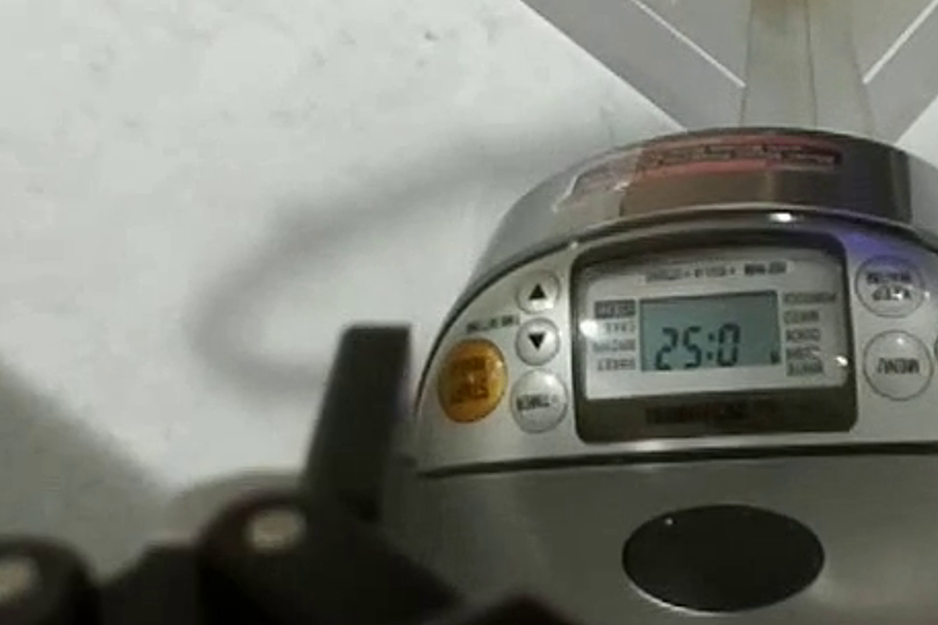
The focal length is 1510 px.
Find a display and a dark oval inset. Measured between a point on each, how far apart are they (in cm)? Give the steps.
Display: pixel (716, 327), depth ≈ 46.1 cm
Dark oval inset: pixel (716, 558), depth ≈ 44.7 cm
Difference across the image ≈ 6.7 cm
Depth difference = 46.1 − 44.7 = 1.4 cm
Distance = √(difference across the image² + depth difference²) = √(6.7² + 1.4²) = 6.8 cm
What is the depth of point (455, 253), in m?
0.64
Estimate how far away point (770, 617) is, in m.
0.45
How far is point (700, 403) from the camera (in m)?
0.45
